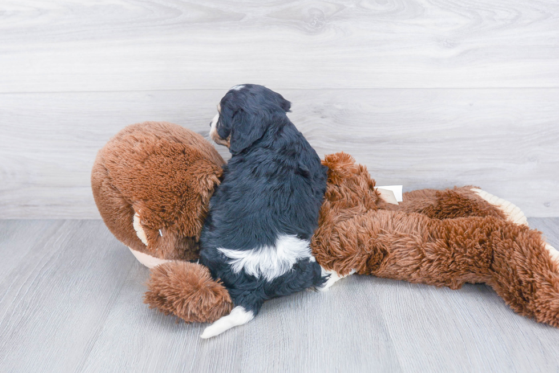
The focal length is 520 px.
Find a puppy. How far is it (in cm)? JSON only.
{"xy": [261, 205], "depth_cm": 62.0}
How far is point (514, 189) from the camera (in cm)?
85.0
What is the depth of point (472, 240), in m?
0.664
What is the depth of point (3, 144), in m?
0.851
